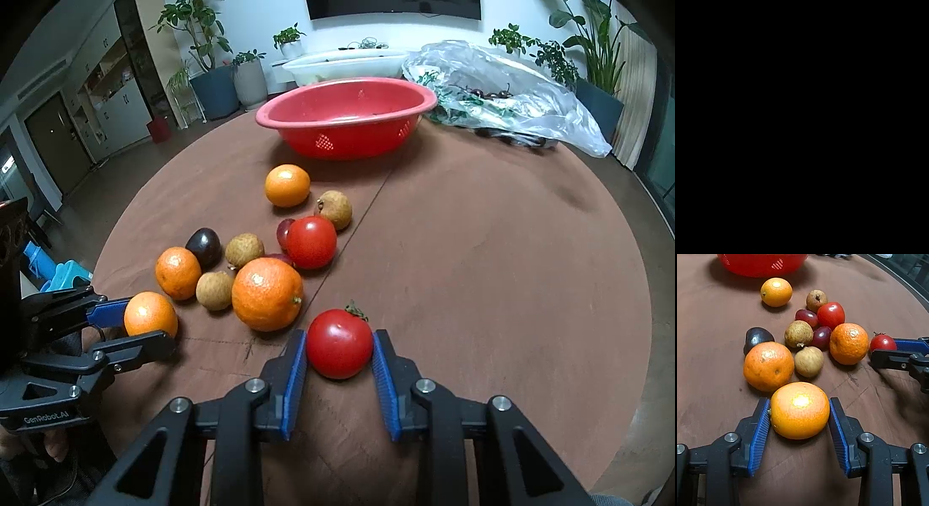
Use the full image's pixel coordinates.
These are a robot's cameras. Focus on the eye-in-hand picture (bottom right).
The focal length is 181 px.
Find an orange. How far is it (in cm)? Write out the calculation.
Pixel: (800, 410)
Opposite edges: (770, 411), (829, 411)
Size in pixels = 829 - 770 = 59 px
True size ≈ 3.6 cm
Depth = focal length · true size / size in pixels = 181 · 3.6 / 59 = 11.0 cm
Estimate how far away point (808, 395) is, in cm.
10.7
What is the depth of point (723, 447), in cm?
6.7
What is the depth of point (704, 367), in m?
0.14
